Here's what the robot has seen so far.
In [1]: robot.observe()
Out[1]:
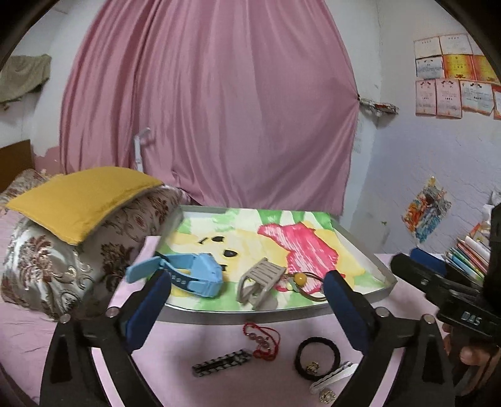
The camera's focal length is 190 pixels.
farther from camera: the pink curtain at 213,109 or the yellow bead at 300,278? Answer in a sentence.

I think the pink curtain.

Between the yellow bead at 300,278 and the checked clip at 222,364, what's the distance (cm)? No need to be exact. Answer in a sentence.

My estimate is 15 centimetres.

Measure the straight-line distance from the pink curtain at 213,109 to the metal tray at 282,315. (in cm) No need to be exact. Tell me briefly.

Straight line: 124 centimetres.

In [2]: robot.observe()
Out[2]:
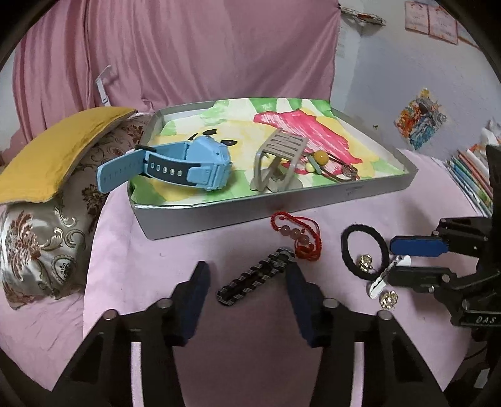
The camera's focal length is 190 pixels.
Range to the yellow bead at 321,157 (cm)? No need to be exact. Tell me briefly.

Around 19 centimetres.

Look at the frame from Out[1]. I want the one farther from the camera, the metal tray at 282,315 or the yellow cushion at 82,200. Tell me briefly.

Farther: the yellow cushion

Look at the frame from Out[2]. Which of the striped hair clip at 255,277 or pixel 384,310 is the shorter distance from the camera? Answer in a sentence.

Pixel 384,310 sits closer.

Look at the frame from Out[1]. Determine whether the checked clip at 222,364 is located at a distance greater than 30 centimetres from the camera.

no

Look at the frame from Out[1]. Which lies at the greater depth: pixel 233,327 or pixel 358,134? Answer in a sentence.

The farther one is pixel 358,134.

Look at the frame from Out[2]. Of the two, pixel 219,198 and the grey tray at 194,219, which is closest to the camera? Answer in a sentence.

I'd say the grey tray at 194,219.

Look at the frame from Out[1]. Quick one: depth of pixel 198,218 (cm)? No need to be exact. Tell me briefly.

Maybe 38 centimetres.

